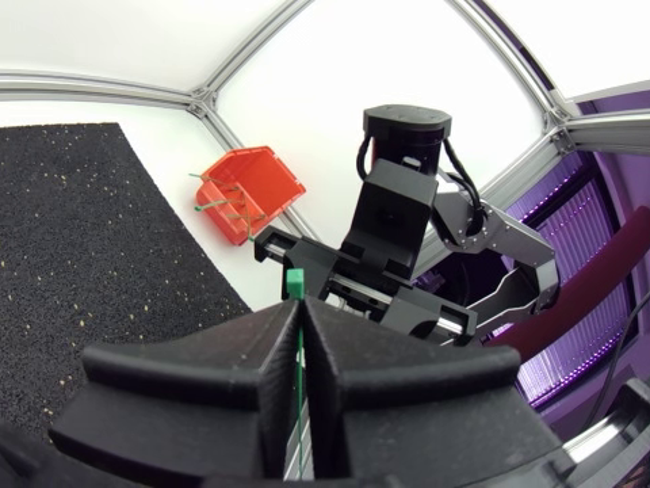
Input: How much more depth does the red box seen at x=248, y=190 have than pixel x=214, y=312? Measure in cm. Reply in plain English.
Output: The red box seen at x=248, y=190 sits 29.8 cm further back.
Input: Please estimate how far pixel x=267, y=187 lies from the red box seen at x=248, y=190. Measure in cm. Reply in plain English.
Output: It's about 5.0 cm.
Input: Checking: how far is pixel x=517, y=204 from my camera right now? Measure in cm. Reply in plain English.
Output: 233.5 cm from the camera.
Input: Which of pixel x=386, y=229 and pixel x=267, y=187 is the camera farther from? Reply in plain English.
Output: Pixel x=267, y=187 is further.
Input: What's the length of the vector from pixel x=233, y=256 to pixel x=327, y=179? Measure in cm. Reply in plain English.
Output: Straight line: 35.7 cm.
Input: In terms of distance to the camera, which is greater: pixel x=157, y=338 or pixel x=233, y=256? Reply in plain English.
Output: Probably pixel x=233, y=256.
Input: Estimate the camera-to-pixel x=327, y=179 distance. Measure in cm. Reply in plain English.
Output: Estimated at 79.3 cm.
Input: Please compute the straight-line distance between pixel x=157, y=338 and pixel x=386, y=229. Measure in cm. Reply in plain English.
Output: approx 29.1 cm
